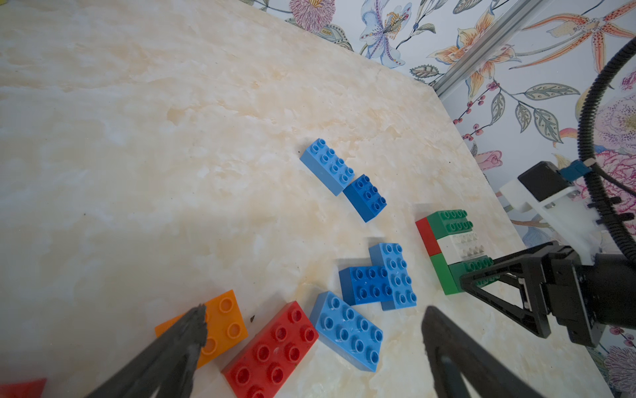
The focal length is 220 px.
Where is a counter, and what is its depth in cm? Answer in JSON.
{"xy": [172, 155], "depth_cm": 20.0}
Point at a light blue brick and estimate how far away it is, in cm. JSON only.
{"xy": [345, 332], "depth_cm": 18.1}
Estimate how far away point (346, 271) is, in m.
0.216
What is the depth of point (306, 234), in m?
0.228
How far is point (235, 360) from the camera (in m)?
0.145
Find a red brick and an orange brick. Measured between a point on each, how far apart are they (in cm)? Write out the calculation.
Red brick: pixel (272, 347), depth ≈ 15.2 cm
Orange brick: pixel (224, 323), depth ≈ 14.6 cm
Offset across the image ≈ 3.6 cm
Depth offset = 15.2 - 14.6 = 0.6 cm
Straight-line distance = √(offset across the image² + depth offset²) = √(3.6² + 0.6²) = 3.6 cm
